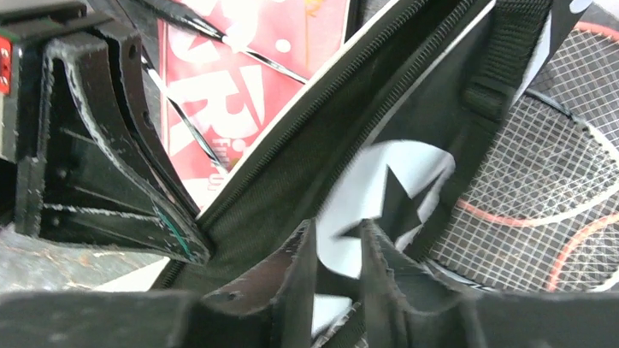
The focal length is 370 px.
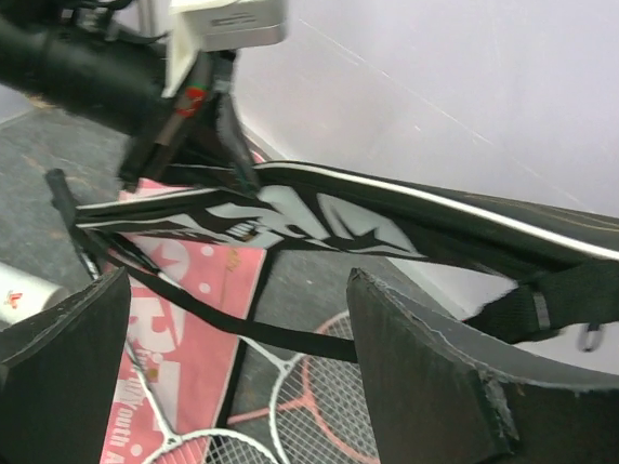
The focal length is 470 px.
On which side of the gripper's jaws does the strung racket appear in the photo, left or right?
Left.
